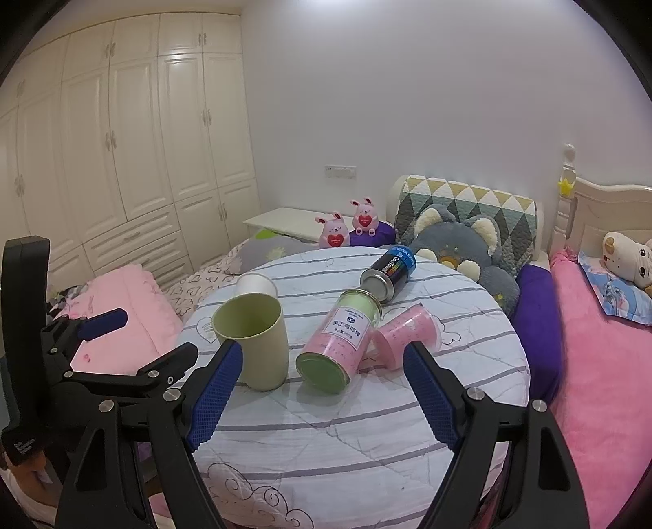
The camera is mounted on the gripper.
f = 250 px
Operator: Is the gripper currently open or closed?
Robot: It is open.
Operator: Please verify whether the lens is less than 0.4 m from the green cup located at x=253, y=340. Reply YES or NO.
Robot: YES.
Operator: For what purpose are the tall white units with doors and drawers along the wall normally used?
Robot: They are normally used for storing clothing and other household belongings.
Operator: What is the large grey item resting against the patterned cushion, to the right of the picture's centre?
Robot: A plush toy.
Operator: Is the big grey plush located at x=461, y=252 at less than 0.6 m from the camera? Reply YES or NO.
Robot: NO.
Operator: Is the gap between the camera and the spot at pixel x=384, y=68 smaller than 2 m? Reply YES or NO.
Robot: YES.
Operator: Under 0.2 m from the camera, the dark spray can located at x=389, y=273? Reply YES or NO.
Robot: NO.
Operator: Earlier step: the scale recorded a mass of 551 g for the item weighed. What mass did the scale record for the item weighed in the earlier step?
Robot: The scale recorded a mass of 551 g.
